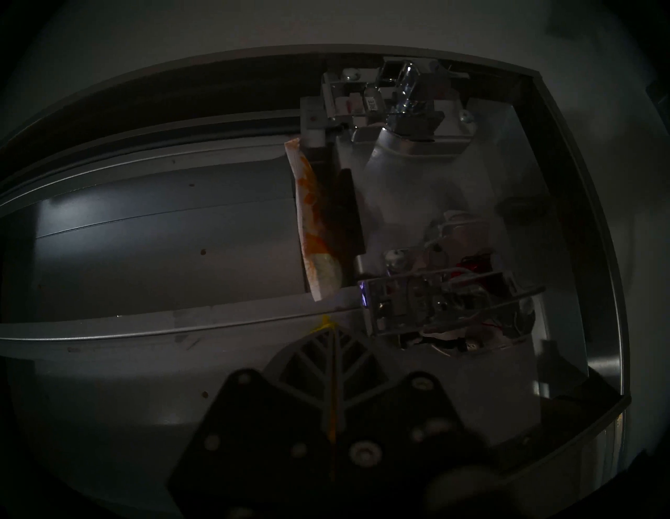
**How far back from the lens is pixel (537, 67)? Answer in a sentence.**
The camera is separated from pixel (537, 67) by 26.5 centimetres.

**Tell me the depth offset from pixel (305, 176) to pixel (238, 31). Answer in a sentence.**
Pixel (238, 31) is farther from the camera than pixel (305, 176) by 6.6 centimetres.

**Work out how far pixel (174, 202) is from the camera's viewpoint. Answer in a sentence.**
Pixel (174, 202) sits 21.8 centimetres from the camera.

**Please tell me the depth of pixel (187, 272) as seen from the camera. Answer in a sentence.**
From the viewpoint of this photo, pixel (187, 272) is 21.7 centimetres away.

